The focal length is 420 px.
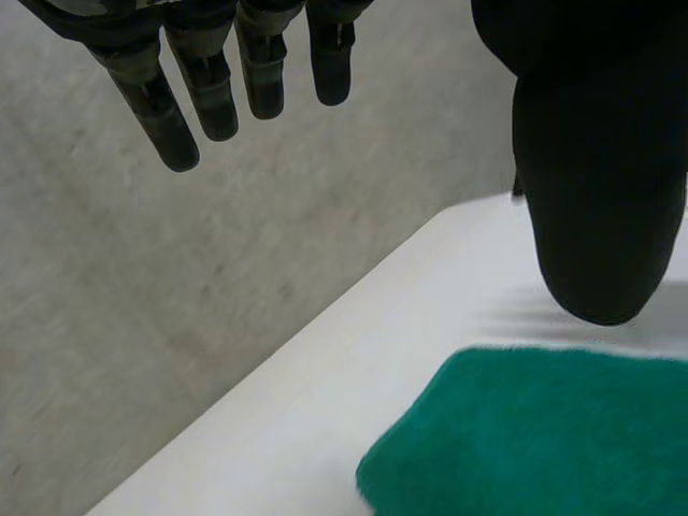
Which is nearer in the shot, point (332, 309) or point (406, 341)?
point (406, 341)

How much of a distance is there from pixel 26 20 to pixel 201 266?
0.385 metres

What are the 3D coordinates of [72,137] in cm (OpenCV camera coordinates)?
(-36.6, -16.8, 56.2)

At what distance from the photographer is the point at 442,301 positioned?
55.5 centimetres

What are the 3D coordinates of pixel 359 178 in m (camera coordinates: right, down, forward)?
(0.029, -0.164, 0.836)

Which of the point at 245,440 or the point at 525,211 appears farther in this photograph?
the point at 525,211

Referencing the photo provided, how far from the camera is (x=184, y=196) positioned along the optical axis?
2.103 ft

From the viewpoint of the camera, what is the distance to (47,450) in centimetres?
52.4

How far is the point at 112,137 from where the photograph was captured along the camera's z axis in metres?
0.590

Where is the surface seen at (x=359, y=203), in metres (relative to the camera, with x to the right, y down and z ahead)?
(0.029, -0.114, 0.832)

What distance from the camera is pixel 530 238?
1.940ft

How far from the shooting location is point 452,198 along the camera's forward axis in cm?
99.1

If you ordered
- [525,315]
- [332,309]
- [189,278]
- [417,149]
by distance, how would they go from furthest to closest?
[417,149] > [332,309] > [189,278] > [525,315]

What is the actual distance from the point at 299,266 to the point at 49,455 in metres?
0.435

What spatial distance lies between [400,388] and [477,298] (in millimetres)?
159

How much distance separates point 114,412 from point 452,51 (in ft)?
3.375

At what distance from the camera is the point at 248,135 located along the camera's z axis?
0.708 meters

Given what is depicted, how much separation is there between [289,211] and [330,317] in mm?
199

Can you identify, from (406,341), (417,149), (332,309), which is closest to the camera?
(406,341)

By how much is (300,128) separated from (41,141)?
39.5 cm

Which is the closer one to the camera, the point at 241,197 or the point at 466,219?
the point at 241,197

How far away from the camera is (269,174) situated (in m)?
0.725

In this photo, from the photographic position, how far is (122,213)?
1.937 ft
